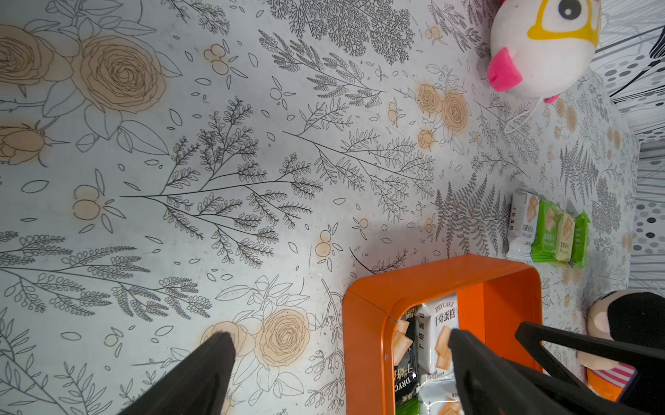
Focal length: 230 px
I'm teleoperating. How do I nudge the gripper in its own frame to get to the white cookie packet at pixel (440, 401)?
right by 3.4in, down by 5.2in, forward by 1.7in
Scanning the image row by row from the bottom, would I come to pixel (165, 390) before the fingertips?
yes
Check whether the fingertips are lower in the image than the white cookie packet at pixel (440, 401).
no
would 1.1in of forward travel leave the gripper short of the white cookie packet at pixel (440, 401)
yes
